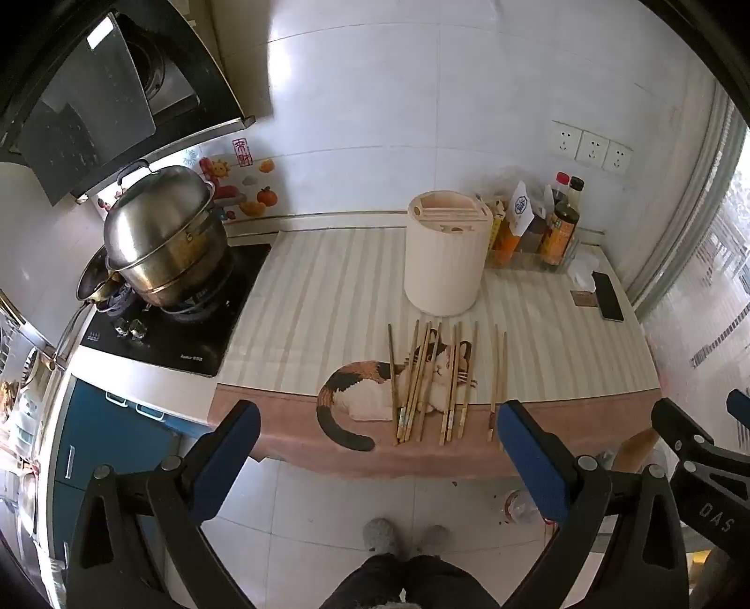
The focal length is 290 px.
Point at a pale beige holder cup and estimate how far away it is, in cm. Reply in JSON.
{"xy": [449, 227], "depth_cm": 42.4}
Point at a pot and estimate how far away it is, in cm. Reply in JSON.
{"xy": [165, 237], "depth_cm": 41.1}
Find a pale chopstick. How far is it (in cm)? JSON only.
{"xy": [475, 337], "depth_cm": 53.3}
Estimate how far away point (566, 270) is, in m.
0.603
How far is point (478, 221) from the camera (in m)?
0.427
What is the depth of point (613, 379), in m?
0.442
